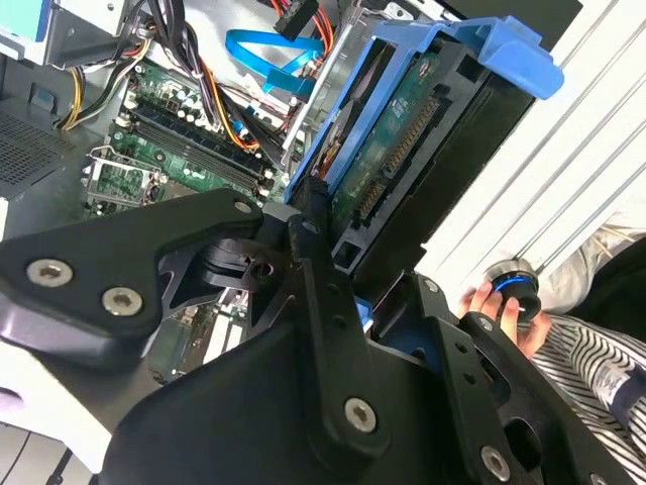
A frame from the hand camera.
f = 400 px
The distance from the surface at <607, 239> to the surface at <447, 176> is 765 mm.
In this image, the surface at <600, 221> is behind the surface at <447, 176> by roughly 363 mm.
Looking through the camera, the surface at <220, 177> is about 422 mm away.
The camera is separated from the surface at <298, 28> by 211 mm.
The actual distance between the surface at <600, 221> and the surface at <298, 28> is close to 443 mm.
